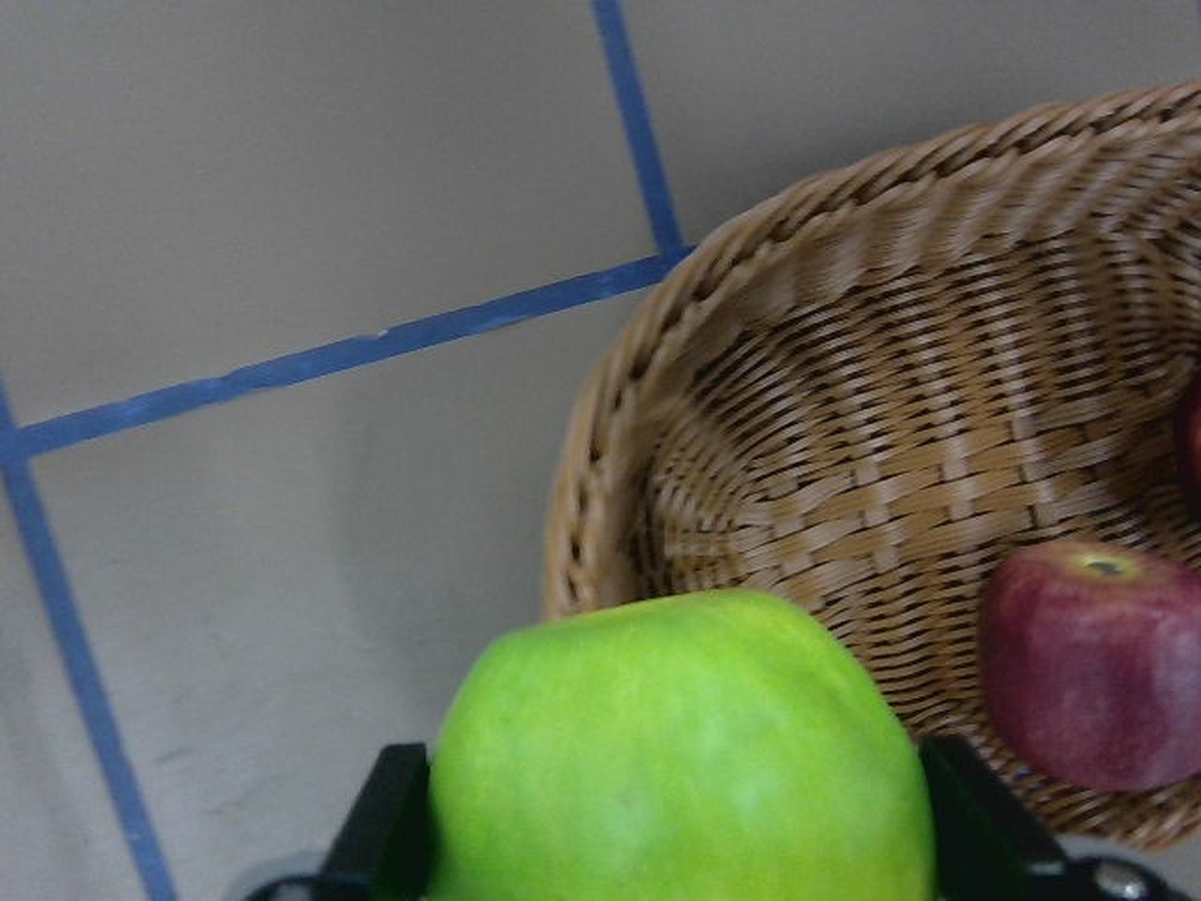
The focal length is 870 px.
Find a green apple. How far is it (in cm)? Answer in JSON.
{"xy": [676, 753], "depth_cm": 13.2}
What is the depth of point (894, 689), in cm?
33.8
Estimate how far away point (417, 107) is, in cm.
30.2
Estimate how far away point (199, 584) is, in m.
0.302
